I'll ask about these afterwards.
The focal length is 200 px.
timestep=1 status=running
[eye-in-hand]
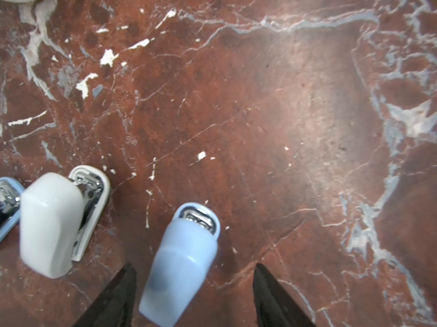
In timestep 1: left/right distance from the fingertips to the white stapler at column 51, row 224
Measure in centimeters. 6.9 to the left
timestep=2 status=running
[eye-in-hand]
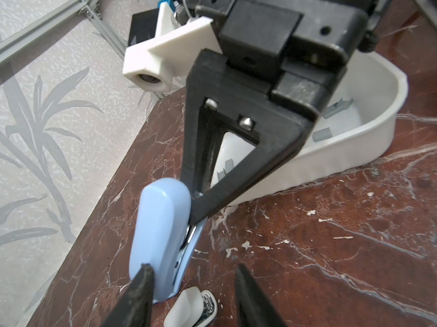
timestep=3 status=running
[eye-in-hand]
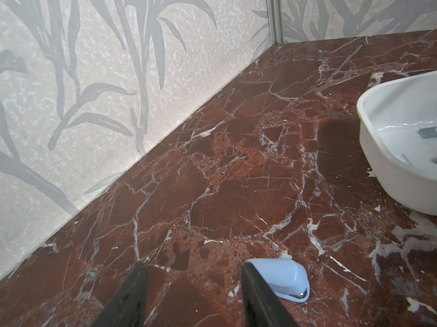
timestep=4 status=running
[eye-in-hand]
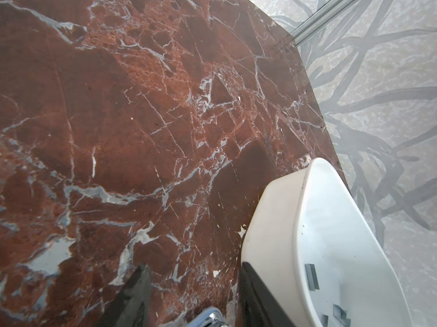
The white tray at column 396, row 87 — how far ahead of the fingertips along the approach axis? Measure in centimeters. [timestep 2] 11.2
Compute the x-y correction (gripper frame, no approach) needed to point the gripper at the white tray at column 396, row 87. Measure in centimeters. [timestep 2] 17.5 to the right / 6.5 up
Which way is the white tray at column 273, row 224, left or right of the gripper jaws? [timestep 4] right
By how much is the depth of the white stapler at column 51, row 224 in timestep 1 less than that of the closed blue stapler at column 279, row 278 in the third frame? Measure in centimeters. 8.7
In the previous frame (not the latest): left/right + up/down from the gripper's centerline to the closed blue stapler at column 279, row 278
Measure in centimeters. 8.0 to the right / 8.6 down
